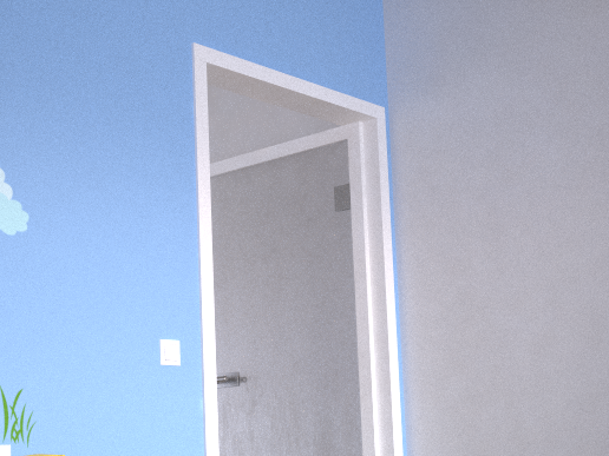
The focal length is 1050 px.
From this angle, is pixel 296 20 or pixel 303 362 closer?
pixel 296 20

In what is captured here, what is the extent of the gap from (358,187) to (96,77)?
135 cm

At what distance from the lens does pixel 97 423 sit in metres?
2.96

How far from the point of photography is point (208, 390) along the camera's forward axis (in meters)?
3.29

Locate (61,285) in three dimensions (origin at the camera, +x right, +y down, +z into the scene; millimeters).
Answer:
(-694, 164, 2954)

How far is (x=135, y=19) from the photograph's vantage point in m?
3.36

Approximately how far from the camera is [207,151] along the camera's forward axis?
11.4ft

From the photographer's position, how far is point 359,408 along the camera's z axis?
407 centimetres

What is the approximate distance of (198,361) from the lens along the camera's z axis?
3298 millimetres

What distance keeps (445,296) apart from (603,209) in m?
0.68

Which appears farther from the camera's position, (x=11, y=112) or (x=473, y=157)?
(x=473, y=157)

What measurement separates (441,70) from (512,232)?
0.73 meters

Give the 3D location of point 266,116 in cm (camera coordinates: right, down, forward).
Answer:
(-18, -50, 479)

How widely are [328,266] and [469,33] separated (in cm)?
104

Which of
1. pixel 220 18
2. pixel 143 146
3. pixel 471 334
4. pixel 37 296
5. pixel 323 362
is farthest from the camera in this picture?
pixel 323 362

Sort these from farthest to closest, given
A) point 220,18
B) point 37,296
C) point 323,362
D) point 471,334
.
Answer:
point 323,362, point 471,334, point 220,18, point 37,296

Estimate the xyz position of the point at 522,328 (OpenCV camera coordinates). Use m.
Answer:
(0.77, 0.36, 3.77)

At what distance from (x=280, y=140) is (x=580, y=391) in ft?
5.90

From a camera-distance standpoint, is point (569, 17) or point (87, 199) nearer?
point (87, 199)

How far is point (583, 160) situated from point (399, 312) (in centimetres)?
92

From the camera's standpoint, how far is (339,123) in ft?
14.0

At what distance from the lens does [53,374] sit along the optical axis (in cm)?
287

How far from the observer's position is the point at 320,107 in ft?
13.4
